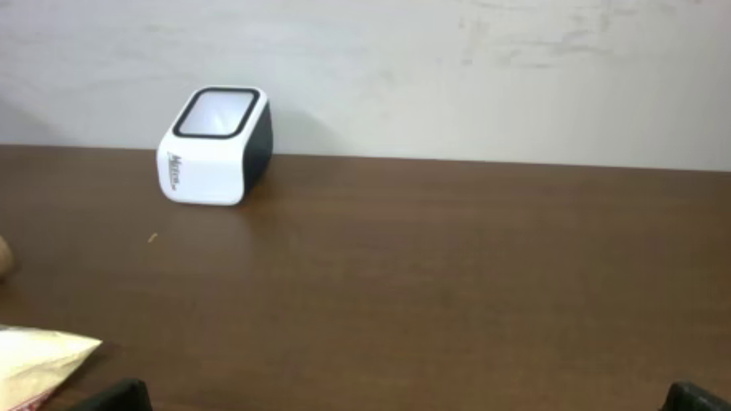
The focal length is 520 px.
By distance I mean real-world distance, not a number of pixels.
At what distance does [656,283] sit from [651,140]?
245 mm

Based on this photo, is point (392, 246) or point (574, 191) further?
point (574, 191)

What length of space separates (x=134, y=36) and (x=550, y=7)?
46.9 centimetres

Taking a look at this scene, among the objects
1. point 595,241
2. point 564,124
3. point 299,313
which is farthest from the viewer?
point 564,124

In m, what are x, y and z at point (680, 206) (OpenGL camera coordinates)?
(0.319, -0.001, -0.503)

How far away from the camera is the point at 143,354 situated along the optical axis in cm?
35.3

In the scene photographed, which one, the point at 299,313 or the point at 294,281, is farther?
the point at 294,281

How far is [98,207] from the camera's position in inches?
21.53

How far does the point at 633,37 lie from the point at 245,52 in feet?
1.397

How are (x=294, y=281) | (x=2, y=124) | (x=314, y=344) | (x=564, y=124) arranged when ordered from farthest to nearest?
(x=2, y=124)
(x=564, y=124)
(x=294, y=281)
(x=314, y=344)

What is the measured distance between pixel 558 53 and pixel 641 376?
361 mm

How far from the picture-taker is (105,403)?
0.274 feet

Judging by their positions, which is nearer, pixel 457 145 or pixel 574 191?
pixel 574 191

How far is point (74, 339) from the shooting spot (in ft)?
0.992

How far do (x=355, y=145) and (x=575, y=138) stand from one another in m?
0.260

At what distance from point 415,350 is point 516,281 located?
0.112 meters

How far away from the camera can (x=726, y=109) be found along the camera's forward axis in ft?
1.776

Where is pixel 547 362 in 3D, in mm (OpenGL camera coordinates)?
(117, -101, -326)

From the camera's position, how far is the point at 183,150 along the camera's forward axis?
1.721ft

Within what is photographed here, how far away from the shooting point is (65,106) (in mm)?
687

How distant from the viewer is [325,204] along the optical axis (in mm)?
535

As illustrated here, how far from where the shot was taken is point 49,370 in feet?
0.974

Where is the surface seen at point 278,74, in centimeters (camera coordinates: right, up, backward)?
(-9.9, 15.2, -61.7)
